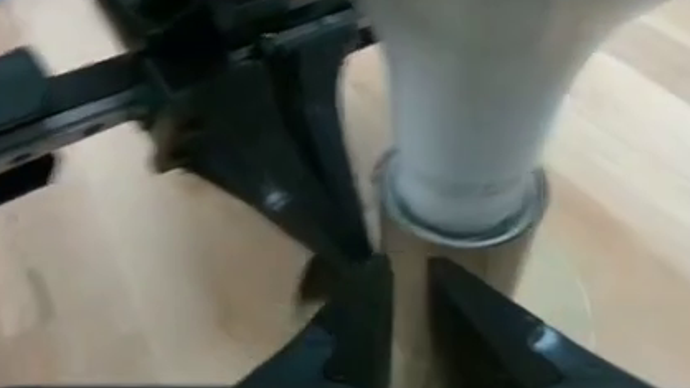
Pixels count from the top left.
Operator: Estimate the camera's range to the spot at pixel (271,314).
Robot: 19.2cm
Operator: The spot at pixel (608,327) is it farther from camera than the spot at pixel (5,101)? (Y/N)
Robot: Y
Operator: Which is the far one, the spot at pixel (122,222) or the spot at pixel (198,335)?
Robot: the spot at pixel (122,222)
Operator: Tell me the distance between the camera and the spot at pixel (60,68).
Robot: 29.9cm
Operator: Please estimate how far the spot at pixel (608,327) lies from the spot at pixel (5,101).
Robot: 19.9cm
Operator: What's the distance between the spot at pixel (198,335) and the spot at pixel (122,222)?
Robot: 6.6cm
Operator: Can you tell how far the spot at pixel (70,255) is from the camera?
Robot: 21.3cm
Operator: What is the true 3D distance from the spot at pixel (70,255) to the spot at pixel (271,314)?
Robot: 8.7cm
